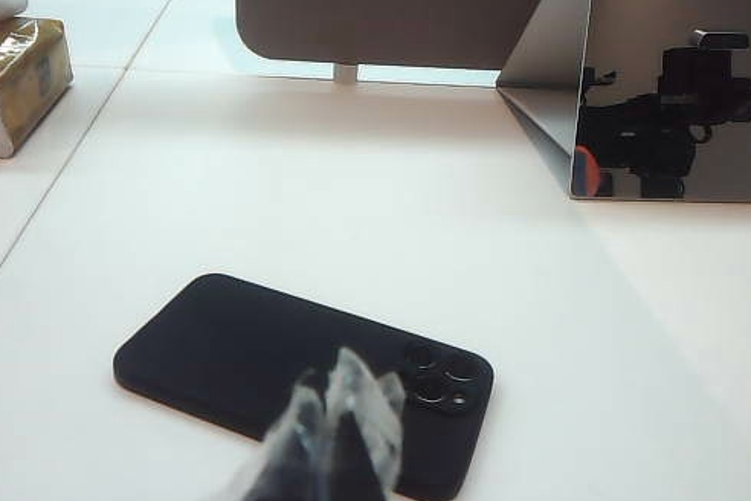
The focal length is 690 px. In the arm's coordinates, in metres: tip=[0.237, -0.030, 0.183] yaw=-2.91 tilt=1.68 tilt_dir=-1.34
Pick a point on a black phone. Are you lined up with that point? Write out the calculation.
Black phone: at (243, 362)
Where the gripper would land if it went straight down: below the picture
Offset right in the picture ≈ -0.052 m
Offset up in the picture ≈ 0.182 m
Picture right, in the arm's axes = (cos(yaw), sin(yaw)) = (cos(-2.91), sin(-2.91)) = (-0.973, -0.230)
Picture up, in the arm's axes = (-sin(yaw), cos(yaw)) = (0.230, -0.973)
Move = offset right × picture right + offset up × picture up = -0.052 × (-0.973, -0.230) + 0.182 × (0.230, -0.973) = (0.092, -0.165) m
New position = tip + move = (0.237, -0.030) + (0.092, -0.165) = (0.329, -0.195) m
Distance to move = √(0.092² + (-0.165)²) = 0.189 m
Lined up (within 0.02 m)? 0.189 ≥ 0.02, so no
